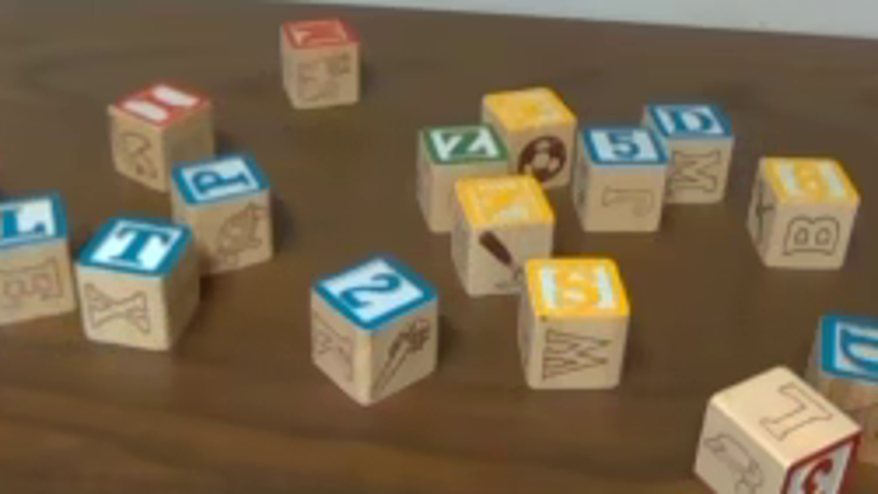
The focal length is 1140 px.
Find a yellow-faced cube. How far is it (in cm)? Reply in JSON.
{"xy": [806, 201], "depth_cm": 40.5}
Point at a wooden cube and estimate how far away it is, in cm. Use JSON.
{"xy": [774, 460], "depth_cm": 30.0}
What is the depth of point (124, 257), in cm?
36.2
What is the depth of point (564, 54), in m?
0.58
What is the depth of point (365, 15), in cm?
60.7
